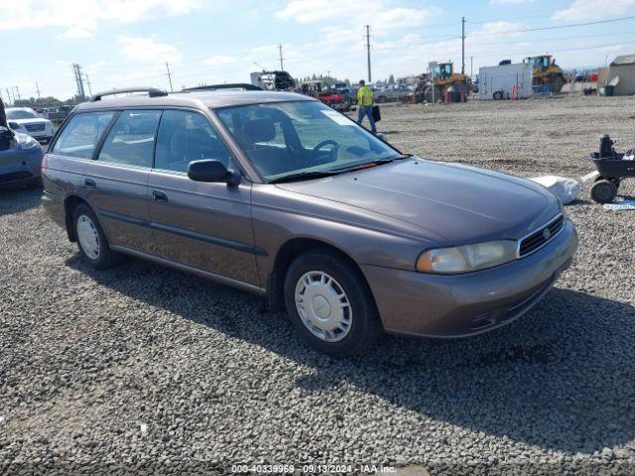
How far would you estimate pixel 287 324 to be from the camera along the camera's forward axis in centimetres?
400

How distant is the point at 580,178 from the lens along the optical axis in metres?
8.26

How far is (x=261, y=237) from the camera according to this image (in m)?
3.56

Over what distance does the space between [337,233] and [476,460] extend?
1408mm

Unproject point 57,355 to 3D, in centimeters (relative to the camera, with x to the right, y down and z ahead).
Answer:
(-187, 84, 375)

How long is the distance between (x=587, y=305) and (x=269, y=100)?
301 centimetres

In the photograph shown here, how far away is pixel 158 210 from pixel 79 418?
178cm

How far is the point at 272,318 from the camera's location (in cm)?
411

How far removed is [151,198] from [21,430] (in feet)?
6.46

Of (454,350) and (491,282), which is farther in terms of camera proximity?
(454,350)

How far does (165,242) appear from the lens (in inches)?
171

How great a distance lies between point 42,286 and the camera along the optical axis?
513 centimetres

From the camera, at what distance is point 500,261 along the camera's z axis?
117 inches

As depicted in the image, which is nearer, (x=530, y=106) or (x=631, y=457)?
(x=631, y=457)

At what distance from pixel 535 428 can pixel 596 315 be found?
4.90 ft

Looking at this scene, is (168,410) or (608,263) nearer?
(168,410)

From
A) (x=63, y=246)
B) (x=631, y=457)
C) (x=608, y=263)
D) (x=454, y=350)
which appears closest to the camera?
(x=631, y=457)

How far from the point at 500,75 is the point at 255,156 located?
130ft

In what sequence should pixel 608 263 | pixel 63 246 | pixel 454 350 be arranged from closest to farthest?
pixel 454 350 → pixel 608 263 → pixel 63 246

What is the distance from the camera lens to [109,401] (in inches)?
125

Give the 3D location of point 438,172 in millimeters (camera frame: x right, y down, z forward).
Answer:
(895, -490, 3889)

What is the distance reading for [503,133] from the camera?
1555 cm

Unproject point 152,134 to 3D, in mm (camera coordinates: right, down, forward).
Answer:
(-1403, -880, 4445)
